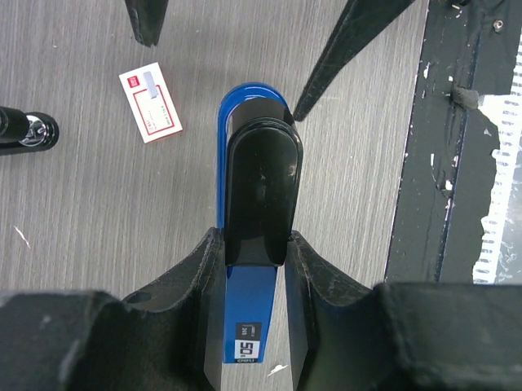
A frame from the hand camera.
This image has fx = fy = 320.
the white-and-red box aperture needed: 38 millimeters
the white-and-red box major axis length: 68 millimeters
